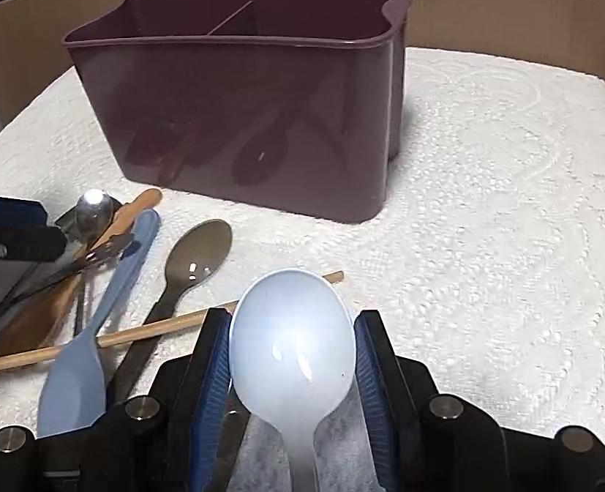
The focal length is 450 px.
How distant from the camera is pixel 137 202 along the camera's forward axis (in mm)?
264

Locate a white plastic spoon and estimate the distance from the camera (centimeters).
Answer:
(290, 347), 12.6 centimeters

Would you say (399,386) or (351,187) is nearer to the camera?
(399,386)

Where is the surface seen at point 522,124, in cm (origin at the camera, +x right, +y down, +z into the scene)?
(15.7, -8.3, 28.4)

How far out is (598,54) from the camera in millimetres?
317

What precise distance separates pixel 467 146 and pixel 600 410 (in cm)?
18.3

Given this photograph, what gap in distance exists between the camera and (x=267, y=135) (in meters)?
0.213

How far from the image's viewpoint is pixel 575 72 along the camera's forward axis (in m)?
0.328

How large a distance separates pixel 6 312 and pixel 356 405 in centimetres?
19.9

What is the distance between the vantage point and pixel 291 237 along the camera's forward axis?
24.0cm

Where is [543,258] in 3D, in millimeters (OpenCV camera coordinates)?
(124, 8, 209)

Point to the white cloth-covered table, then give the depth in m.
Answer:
[514,236], 0.220 m

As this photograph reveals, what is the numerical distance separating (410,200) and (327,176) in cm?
5.6

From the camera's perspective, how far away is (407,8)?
0.184m

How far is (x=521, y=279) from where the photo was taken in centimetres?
20.4

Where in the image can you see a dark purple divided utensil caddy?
(251, 102)

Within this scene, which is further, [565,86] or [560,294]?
[565,86]

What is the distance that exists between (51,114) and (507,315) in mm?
410

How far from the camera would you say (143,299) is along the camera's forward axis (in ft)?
0.726

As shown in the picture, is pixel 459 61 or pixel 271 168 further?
pixel 459 61
